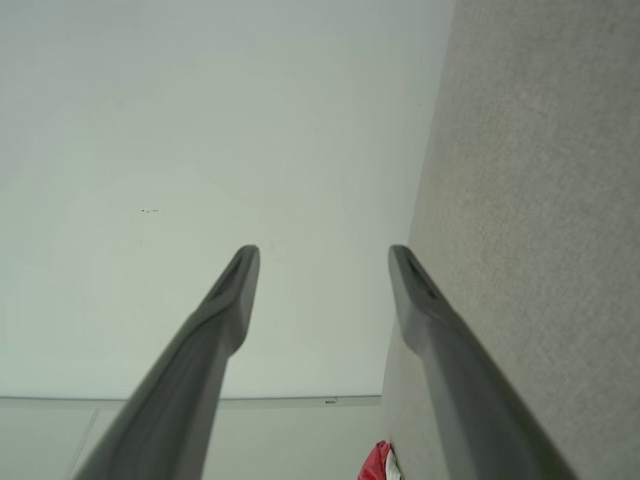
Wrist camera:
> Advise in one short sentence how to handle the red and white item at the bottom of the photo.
Bring more of it into view before trying to grasp it, as only a small part is showing.
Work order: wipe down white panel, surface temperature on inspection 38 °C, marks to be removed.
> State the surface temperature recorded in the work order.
38 °C
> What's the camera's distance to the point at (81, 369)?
approx. 100.7 cm
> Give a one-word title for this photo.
Reaching
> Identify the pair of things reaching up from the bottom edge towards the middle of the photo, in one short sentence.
They are the two grey fingers of a gripper.
